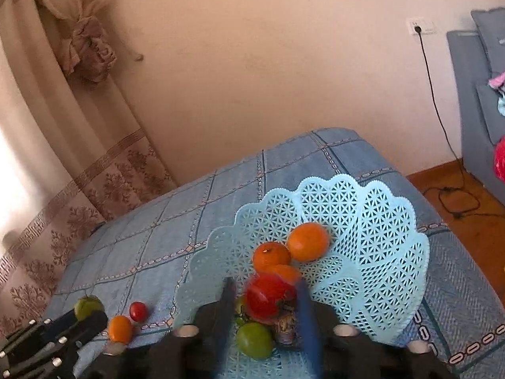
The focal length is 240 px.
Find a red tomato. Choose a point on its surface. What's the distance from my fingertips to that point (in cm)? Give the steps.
Where the fingertips would meet: at (265, 291), depth ≈ 12.9 cm
Red tomato: at (267, 290), depth ≈ 12.4 cm
Forward = object depth - fingertip depth = 12.4 - 12.9 = -0.5 cm
Right of the fingertips ≈ 0.1 cm
Down from the fingertips ≈ -0.2 cm
Straight-line distance = sqrt(forward^2 + right^2 + down^2) = sqrt((-0.5)^2 + 0.1^2 + (-0.2)^2) = 0.5 cm
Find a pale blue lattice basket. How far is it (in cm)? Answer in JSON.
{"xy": [370, 273], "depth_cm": 19.2}
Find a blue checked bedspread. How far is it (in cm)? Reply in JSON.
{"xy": [137, 258], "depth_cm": 41.1}
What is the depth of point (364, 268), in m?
0.201
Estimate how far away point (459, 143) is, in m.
1.080
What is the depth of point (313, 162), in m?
0.390
